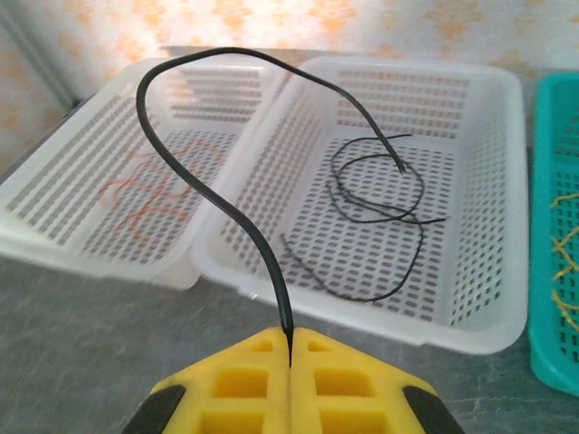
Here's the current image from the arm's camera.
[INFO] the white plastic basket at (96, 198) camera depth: 48cm
